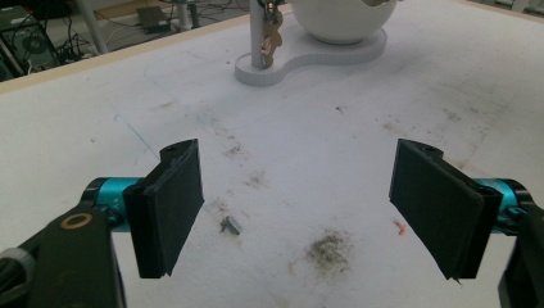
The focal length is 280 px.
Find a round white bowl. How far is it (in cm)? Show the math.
Pixel: (339, 22)
Opposite edges: (299, 22), (385, 22)
Span in the image = 385 - 299 = 86 px
Actual span ≈ 10.5 cm
Depth = focal length × actual span / span in the image = 280 × 10.5 / 86 = 34.2 cm
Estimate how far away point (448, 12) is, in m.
0.524
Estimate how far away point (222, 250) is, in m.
0.175
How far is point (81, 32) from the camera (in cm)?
176.6
